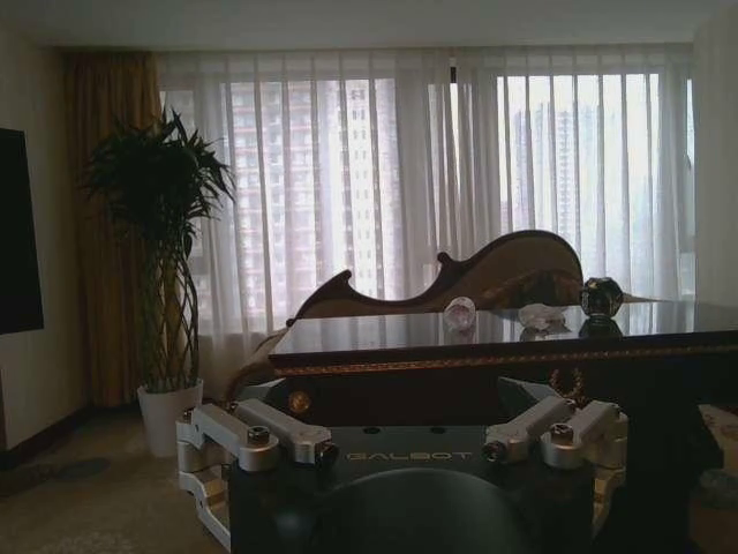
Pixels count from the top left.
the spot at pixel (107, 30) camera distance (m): 2.45
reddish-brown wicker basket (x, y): reddish-brown wicker basket not visible
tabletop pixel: (381, 332)
